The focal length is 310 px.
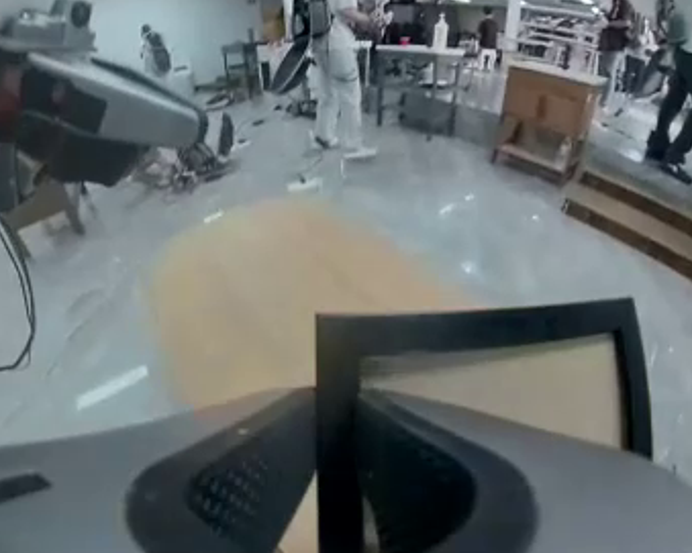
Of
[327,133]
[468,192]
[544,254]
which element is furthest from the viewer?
[327,133]

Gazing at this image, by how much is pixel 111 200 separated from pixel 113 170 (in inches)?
95.97

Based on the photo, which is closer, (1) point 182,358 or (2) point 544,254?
(1) point 182,358

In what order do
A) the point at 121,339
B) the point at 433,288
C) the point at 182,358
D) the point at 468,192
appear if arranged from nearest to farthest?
the point at 182,358
the point at 433,288
the point at 121,339
the point at 468,192

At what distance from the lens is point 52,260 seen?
143.5 centimetres

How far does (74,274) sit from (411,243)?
5.957 ft

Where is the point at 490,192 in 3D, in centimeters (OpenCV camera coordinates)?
(94.5, -52.5, 183.8)

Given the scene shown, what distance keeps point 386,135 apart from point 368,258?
2.335 metres

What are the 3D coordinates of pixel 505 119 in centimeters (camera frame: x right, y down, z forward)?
(123.4, -117.1, 201.1)

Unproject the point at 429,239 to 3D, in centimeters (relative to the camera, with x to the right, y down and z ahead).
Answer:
(42.4, -18.1, 151.4)

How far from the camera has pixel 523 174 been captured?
2032 mm

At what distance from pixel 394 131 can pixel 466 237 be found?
1.719m

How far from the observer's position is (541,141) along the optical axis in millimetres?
2012

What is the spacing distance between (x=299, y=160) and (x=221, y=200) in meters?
0.750

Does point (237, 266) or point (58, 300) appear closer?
point (237, 266)

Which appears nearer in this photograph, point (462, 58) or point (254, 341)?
point (254, 341)

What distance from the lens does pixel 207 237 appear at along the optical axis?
778 mm

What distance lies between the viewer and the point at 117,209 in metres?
1.829

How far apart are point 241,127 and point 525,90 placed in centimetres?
276.4

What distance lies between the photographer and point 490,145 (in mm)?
2410

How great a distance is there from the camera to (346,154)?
2.286 metres

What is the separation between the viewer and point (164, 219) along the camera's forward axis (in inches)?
67.24

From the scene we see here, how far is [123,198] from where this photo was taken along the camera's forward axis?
193.9 centimetres
